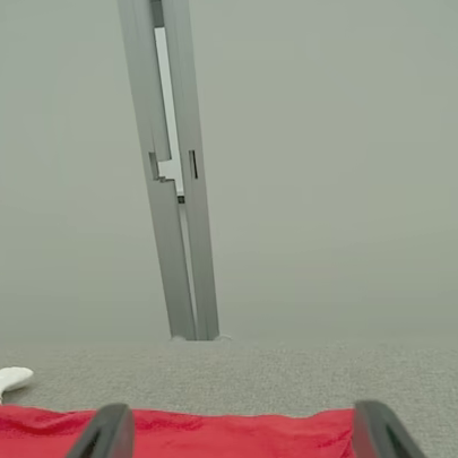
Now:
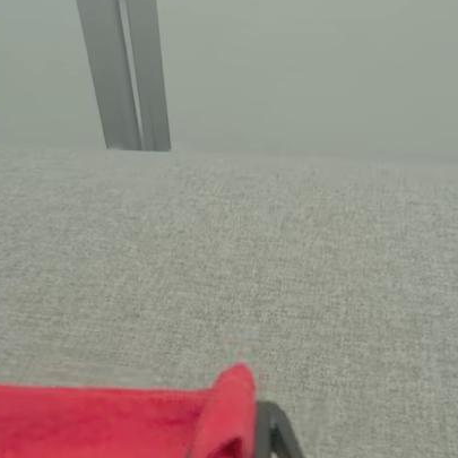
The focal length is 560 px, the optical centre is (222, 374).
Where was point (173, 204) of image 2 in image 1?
[266, 370]
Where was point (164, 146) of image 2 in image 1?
[215, 333]
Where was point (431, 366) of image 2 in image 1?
[425, 440]
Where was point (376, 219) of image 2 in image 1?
[384, 372]
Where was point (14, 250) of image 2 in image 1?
[185, 400]
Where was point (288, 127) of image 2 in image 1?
[306, 315]
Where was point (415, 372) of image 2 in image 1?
[418, 443]
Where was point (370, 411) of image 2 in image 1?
out of view
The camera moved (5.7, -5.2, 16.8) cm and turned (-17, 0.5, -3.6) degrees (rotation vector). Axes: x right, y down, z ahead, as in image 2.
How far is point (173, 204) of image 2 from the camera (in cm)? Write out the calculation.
Same point in image 1: (266, 370)
Lens distortion: small
Without the rotation = (266, 370) rotated by (17, -0.5, 3.6) degrees = (269, 201)
Disparity in x = 269 - 173 = 96 px
Pixels from centre = 269 - 222 = 47 px
Depth = (focal length * move right - pixels from centre * move ahead) / disparity = (560 * 5.7 - 47 * 16.8) / 96 = (3192 - 789.6) / 96 = 2402.4 / 96 = 25.0 cm
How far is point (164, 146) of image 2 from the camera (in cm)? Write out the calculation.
Same point in image 1: (215, 333)
Lens distortion: small
Without the rotation = (215, 333) rotated by (17, -0.5, 3.6) degrees = (218, 156)
Disparity in x = 218 - 164 = 54 px
Pixels from centre = 218 - 222 = -4 px
Depth = (focal length * move right - pixels from centre * move ahead) / disparity = (560 * 5.7 - (-4) * 16.8) / 54 = (3192 - (-67.2)) / 54 = 3259.2 / 54 = 60.4 cm
